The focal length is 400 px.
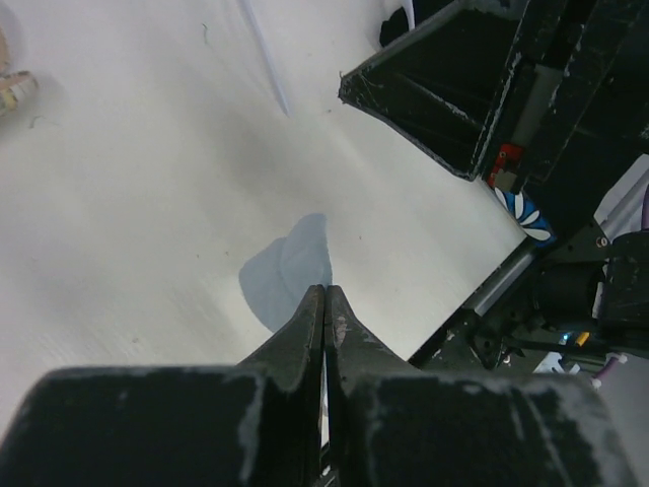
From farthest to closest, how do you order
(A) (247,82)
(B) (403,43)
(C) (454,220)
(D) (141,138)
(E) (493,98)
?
1. (C) (454,220)
2. (A) (247,82)
3. (D) (141,138)
4. (B) (403,43)
5. (E) (493,98)

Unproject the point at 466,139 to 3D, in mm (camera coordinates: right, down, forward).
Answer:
(56, -43, 163)

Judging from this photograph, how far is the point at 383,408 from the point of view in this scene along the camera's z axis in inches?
1.23

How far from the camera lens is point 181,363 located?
0.274m

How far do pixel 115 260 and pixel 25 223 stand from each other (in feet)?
0.188

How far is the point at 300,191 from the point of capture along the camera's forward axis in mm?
316

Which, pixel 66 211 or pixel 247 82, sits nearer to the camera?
pixel 66 211

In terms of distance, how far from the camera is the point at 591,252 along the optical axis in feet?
1.308

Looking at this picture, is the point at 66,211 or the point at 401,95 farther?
the point at 66,211

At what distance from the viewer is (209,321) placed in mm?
283

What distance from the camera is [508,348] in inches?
14.04

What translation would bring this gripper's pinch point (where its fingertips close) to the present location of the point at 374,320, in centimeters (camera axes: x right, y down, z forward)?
(3.9, 4.5, 17.8)

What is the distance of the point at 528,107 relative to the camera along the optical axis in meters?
0.131

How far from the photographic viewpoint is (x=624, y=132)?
12.3cm

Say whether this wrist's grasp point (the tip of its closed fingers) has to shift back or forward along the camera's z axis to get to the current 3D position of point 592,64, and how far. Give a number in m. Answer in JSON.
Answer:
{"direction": "back", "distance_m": 0.043}

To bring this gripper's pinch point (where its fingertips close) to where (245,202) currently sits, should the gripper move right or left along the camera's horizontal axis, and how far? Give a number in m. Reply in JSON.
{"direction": "left", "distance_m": 0.062}

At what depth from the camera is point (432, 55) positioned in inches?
6.01

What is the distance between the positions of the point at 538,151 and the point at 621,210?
0.395m

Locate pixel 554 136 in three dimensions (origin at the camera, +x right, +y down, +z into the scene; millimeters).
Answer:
(71, -34, 125)

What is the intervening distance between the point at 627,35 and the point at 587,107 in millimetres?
20

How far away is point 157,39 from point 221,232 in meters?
0.151

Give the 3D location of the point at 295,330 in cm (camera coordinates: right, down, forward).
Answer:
(-0.9, 2.2, 9.8)

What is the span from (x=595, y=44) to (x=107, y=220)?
27.9cm

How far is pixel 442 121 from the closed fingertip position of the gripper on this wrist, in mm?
88

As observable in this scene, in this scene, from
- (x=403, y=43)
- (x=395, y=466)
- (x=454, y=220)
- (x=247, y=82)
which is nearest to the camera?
(x=395, y=466)

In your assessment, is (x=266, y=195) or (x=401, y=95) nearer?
(x=401, y=95)
